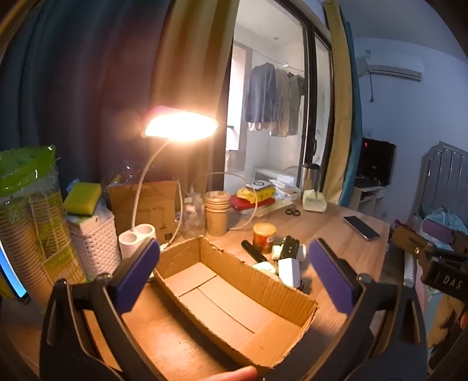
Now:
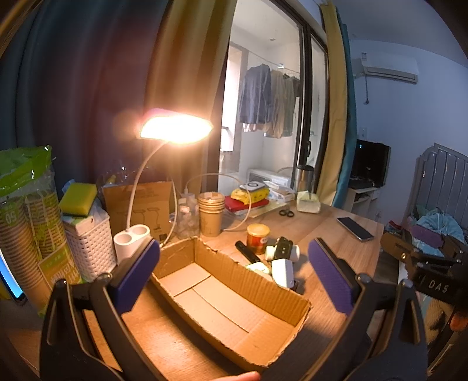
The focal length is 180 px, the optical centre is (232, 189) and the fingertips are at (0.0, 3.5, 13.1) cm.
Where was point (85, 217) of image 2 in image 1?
[90, 216]
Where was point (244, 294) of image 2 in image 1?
[251, 294]
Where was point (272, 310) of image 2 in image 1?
[279, 310]
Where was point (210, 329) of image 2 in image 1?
[216, 330]
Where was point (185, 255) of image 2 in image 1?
[191, 254]
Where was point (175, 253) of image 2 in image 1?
[181, 253]
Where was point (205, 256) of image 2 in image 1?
[211, 256]
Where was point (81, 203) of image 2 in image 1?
[85, 202]
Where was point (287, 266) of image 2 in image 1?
[293, 266]
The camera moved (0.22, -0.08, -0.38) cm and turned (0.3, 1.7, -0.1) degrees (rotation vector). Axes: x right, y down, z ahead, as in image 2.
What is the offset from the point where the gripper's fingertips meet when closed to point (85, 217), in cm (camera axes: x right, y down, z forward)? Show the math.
Match in image 1: (90, 216)
Lens distortion: too large to triangulate
Depth ≈ 22.2 cm
Right of the camera ≈ -24.5 cm
Down from the camera ≈ 4.7 cm
Offset = (right, down, depth) - fingertips = (-24.5, 4.7, 22.2) - (0.0, 3.5, 13.1) = (-24.5, 1.2, 9.1) cm
If I closed now, would that point be between the fingertips? no
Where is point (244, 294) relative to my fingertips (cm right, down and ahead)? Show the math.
Match in image 1: (251, 294)
Lens distortion: too large to triangulate
Depth ≈ 28.0 cm
Right of the camera ≈ 2.2 cm
Down from the camera ≈ 18.6 cm
Offset = (right, down, depth) - fingertips = (2.2, 18.6, 28.0) - (0.0, 3.5, 13.1) = (2.2, 15.1, 14.9) cm
If I closed now, would that point be between the fingertips? no
